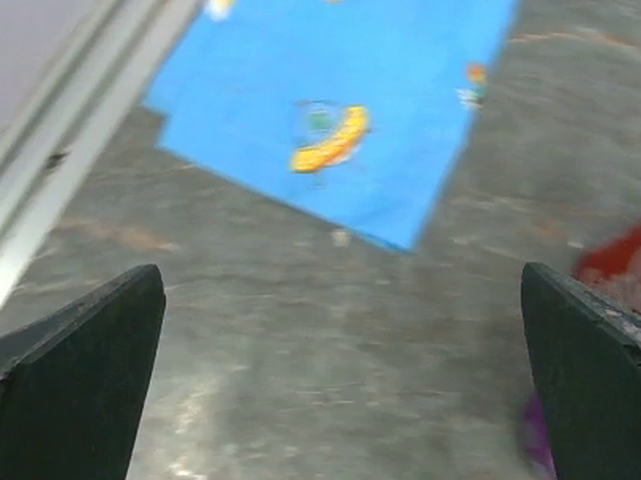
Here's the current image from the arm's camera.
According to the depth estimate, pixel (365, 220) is 35.2cm from the camera.
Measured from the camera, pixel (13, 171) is 35.4cm away.
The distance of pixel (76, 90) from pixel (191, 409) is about 19.7cm.
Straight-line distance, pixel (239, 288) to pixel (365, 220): 8.0cm.
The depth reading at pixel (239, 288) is 34.8cm.
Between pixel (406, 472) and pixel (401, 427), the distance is 2.3cm.
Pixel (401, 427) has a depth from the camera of 33.9cm.
